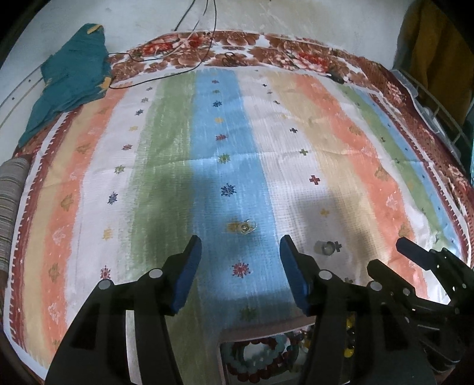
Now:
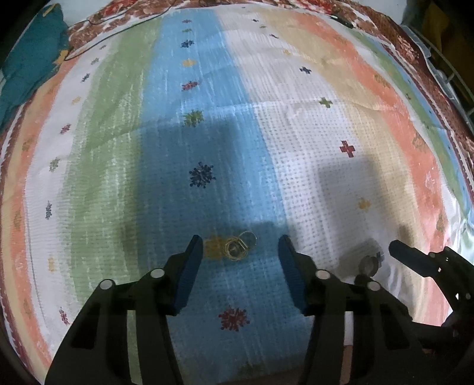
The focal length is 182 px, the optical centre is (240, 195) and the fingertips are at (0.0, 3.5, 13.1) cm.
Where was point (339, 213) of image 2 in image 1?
[306, 215]
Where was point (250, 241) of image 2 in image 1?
[252, 225]
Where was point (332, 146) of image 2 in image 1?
[304, 178]
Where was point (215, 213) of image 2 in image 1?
[235, 209]
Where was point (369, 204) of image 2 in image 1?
[328, 213]
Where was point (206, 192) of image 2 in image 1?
[230, 199]
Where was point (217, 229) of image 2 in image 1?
[235, 218]
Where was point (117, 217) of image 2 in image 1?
[173, 207]
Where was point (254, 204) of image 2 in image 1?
[256, 206]
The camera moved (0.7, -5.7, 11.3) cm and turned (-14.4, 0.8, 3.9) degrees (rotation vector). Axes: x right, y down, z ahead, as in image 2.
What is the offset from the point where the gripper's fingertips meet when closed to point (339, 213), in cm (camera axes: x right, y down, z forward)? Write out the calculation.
Same point in image 1: (306, 215)
Lens distortion: significant, but it mostly cancels in the depth
Without the rotation = (306, 215) rotated by (14.4, -0.8, -3.9) degrees = (303, 165)
Disparity in y = 165 − 213 = -48 px
Pixels from centre = 165 − 195 = -30 px
Depth = (focal length × move down − pixels from centre × move ahead) ÷ disparity = (182 × (-5.7) − (-30) × 11.3) ÷ (-48) = (-1037.4 − (-339)) ÷ (-48) = -698.4 ÷ (-48) = 14.5 cm
Right of the camera ≈ 8.8 cm
Down from the camera ≈ 1.6 cm
From the fingertips = (right, down, depth) − fingertips = (8.8, 1.6, 14.5) − (0.0, 3.5, 13.1) = (8.8, -1.9, 1.4) cm
If I closed now, would that point be between the fingertips? no
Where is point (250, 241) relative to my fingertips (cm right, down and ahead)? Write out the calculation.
Same point in image 1: (252, 225)
Lens distortion: small
Without the rotation = (252, 225) rotated by (14.4, -0.8, -3.9) degrees = (250, 178)
Disparity in y = 178 − 241 = -63 px
Pixels from centre = 178 − 195 = -17 px
Depth = (focal length × move down − pixels from centre × move ahead) ÷ disparity = (182 × (-5.7) − (-17) × 11.3) ÷ (-63) = (-1037.4 − (-192.1)) ÷ (-63) = -845.3 ÷ (-63) = 13.4 cm
Right of the camera = (x − centre x) × depth ÷ focal length = (250 − 240) × 13.4 ÷ 182 = 0.7 cm
Down from the camera = (y − centre y) × depth ÷ focal length = (241 − 195) × 13.4 ÷ 182 = 3.4 cm
From the fingertips = (right, down, depth) − fingertips = (0.7, 3.4, 13.4) − (0.0, 3.5, 13.1) = (0.7, -0.1, 0.3) cm
If I closed now, would that point be between the fingertips? yes
